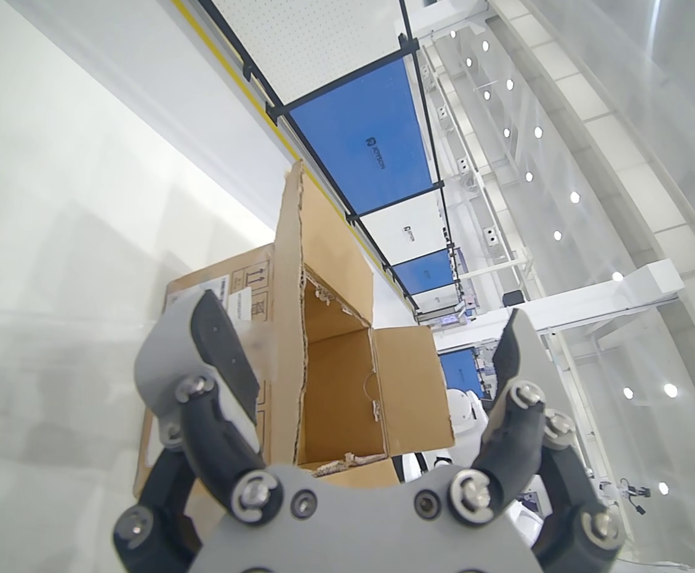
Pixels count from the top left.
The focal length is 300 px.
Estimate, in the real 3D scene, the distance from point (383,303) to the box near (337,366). 3.3m.
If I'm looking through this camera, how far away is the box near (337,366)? 0.6m.
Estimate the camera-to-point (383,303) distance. 3.8m.
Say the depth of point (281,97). 2.2m.
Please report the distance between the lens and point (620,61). 3.9m.
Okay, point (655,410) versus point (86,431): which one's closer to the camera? Point (86,431).
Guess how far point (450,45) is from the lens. 7.0m.
